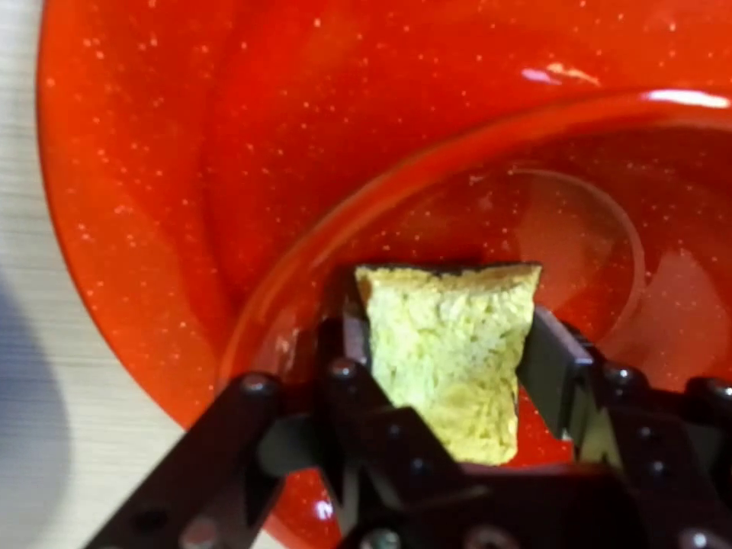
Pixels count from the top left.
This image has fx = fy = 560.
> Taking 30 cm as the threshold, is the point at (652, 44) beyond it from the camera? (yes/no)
no
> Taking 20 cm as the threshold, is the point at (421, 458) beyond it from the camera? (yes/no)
no
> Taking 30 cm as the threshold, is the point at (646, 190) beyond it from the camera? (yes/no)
no
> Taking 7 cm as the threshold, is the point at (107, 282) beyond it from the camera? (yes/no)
yes
